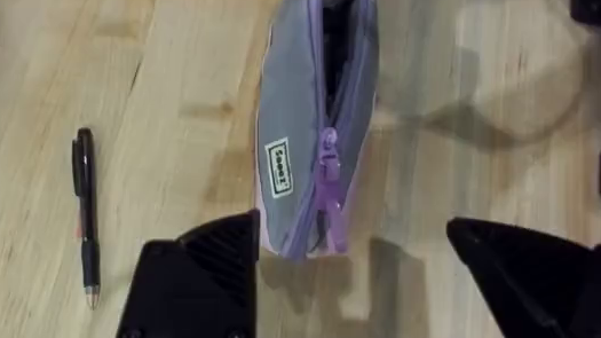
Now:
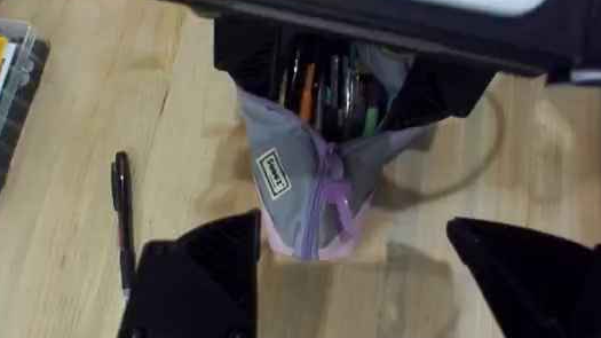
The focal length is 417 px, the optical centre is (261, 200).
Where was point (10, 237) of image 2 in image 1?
out of view
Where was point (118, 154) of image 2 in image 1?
[80, 130]
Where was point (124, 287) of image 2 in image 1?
[86, 283]
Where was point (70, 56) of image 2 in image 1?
[23, 15]
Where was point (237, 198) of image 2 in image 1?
[218, 188]
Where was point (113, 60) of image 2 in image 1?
[76, 23]
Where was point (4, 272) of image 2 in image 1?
out of view
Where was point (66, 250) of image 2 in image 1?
[15, 240]
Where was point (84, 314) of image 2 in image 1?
[35, 315]
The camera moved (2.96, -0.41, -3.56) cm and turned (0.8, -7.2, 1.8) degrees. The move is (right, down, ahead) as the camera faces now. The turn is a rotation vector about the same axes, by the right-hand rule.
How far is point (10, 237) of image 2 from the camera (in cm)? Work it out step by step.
Match in image 1: out of view, so can't triangulate
Depth by eye: about 39.3 cm
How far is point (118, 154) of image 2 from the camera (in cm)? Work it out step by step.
Match in image 1: (80, 130)
Lens distortion: small
Corrected for the turn = (80, 130) rotated by (-0.8, 7.2, -1.8) degrees = (138, 144)
Parallax in x = 138 - 118 = 20 px
Pixels from centre = 138 - 261 = -123 px
Depth = (focal length * move right - pixels from centre * move ahead) / parallax = (417 * 2.96 - (-123) * (-3.56)) / 20 = (1234.32 - 437.88) / 20 = 796.44 / 20 = 39.8 cm
